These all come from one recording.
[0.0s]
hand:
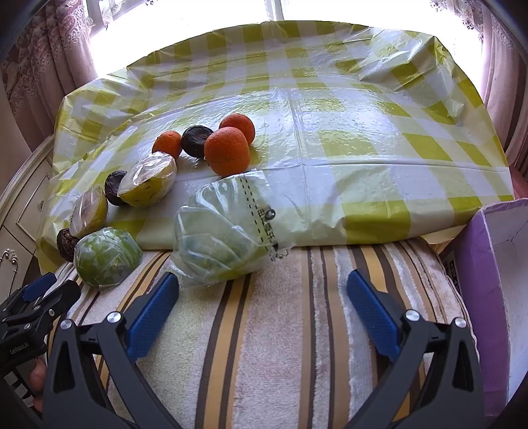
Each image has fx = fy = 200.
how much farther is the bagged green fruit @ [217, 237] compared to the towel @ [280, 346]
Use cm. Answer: ~3 cm
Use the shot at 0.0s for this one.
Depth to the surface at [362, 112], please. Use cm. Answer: ~24 cm
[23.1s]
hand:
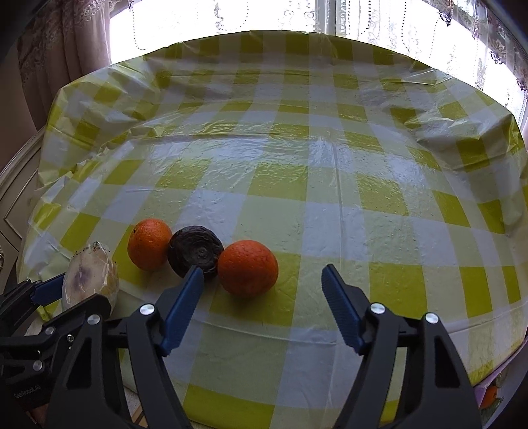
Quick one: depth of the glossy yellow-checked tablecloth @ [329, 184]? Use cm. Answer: ~20 cm
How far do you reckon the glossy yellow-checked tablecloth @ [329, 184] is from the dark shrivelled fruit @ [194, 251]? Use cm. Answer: ~15 cm
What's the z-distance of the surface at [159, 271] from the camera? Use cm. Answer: ~15 cm
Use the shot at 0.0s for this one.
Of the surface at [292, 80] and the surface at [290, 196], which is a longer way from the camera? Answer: the surface at [292, 80]
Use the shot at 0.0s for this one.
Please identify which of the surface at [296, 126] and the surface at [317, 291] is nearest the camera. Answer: the surface at [317, 291]
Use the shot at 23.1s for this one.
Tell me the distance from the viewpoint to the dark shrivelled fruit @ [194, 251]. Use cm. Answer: ~13 cm
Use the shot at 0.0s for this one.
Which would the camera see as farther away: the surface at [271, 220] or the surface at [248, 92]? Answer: the surface at [248, 92]
